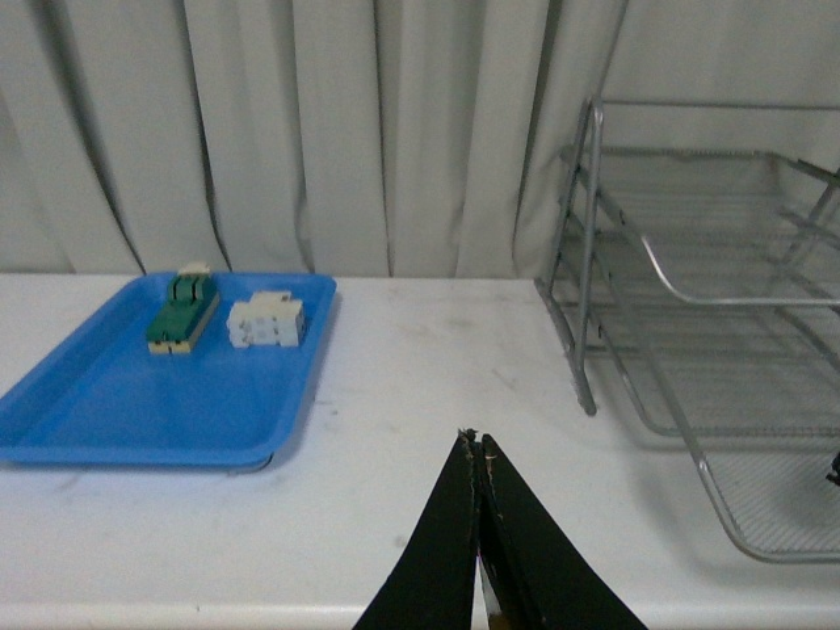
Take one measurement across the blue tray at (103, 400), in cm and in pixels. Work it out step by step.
Physical size ~ 27.0 cm
Edge pixels: (36, 367), (310, 371)
Apparent size = sqrt((310 - 36)**2 + (371 - 367)**2) = 274 px
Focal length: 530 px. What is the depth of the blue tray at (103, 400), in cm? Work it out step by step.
Distance = focal length * physical size / apparent size = 530 * 27.0 / 274 = 52.2 cm
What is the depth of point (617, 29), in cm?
56.3
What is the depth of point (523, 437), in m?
0.486
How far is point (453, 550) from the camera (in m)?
0.069
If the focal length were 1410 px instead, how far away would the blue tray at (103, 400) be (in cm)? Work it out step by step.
Distance = focal length * physical size / apparent size = 1410 * 27.0 / 274 = 138.9 cm
